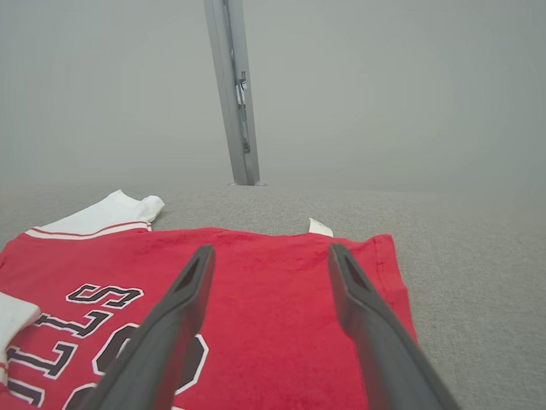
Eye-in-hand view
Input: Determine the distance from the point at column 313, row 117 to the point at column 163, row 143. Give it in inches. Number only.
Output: 15.6
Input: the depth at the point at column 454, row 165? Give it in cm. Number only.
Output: 60.9
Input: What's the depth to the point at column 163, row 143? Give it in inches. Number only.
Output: 29.5
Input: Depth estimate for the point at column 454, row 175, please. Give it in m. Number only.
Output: 0.619
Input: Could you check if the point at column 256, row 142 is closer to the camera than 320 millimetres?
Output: no
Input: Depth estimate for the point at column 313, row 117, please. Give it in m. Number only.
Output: 0.642
